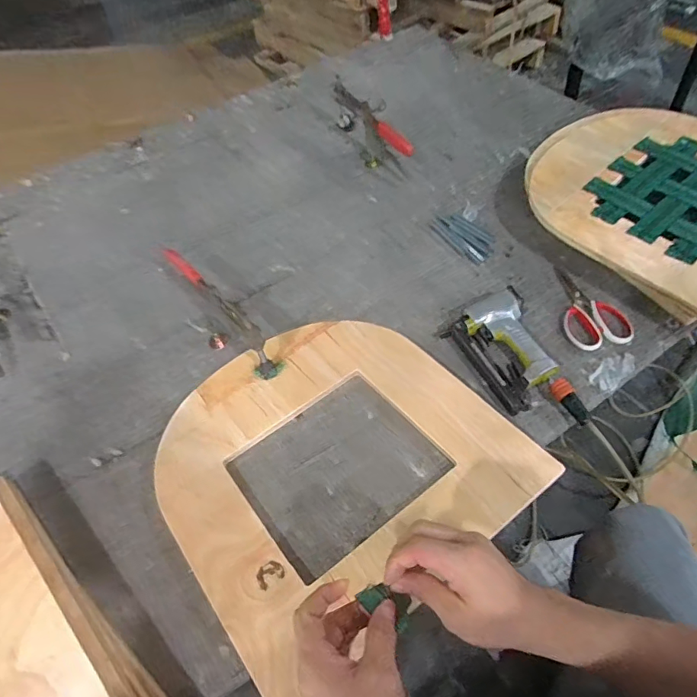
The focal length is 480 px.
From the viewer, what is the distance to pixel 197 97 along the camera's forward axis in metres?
2.081

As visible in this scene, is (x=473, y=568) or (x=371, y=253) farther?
(x=371, y=253)

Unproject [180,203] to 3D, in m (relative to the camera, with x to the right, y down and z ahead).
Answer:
(-0.343, -0.291, 1.086)

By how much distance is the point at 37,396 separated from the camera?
809 millimetres

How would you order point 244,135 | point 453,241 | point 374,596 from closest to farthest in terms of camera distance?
point 374,596, point 453,241, point 244,135

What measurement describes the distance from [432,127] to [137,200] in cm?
67.5

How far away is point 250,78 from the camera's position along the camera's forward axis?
204.8cm

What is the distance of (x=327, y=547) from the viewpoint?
588 mm

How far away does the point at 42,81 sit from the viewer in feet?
6.993

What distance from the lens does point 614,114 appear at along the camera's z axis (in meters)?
0.984

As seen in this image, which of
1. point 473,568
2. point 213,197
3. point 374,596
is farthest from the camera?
point 213,197

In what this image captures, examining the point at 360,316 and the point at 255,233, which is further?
the point at 255,233

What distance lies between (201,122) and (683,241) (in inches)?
43.66

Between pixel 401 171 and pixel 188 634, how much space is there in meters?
0.931

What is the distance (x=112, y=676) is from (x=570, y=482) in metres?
1.001

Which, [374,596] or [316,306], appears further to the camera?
[316,306]

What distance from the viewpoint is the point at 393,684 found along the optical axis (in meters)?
0.329

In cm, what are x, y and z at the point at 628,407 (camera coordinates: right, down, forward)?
(74.0, 15.8, 118.7)

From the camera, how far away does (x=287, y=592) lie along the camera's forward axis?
54.7cm

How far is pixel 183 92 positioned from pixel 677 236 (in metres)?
1.942

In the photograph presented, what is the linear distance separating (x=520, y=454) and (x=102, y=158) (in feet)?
3.833

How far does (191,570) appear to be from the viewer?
23.08 inches

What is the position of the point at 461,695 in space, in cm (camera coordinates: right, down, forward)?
(14.3, 43.8, 53.9)
